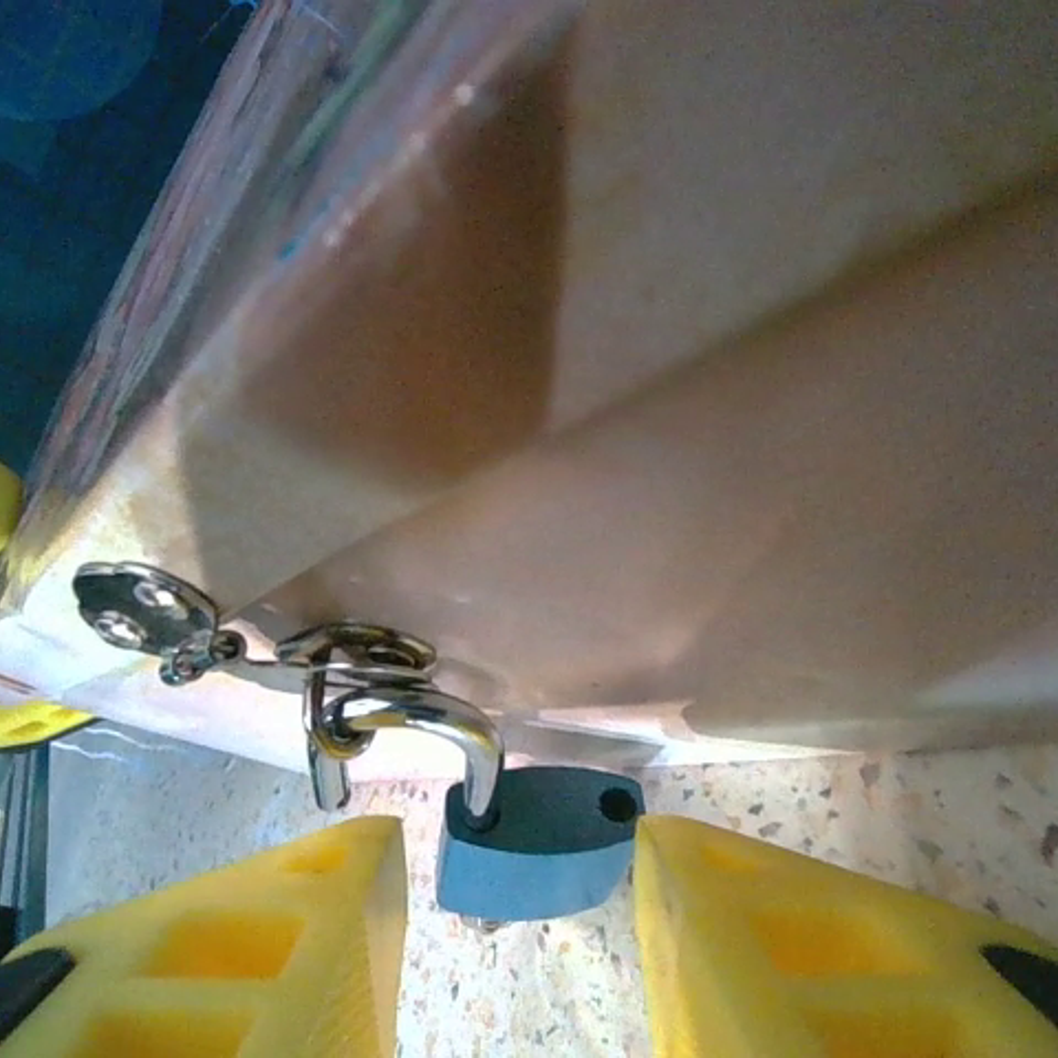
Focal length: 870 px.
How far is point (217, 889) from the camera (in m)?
0.074
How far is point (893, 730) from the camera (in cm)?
9.2
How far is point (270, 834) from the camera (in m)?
0.224
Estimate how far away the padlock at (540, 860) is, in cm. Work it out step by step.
True size ≈ 2.0 cm
Opposite edges: (540, 768), (540, 918)
Apparent size = 918 - 768 = 150 px
Distance from the camera = focal length × true size / apparent size = 870 × 2.0 / 150 = 11.6 cm
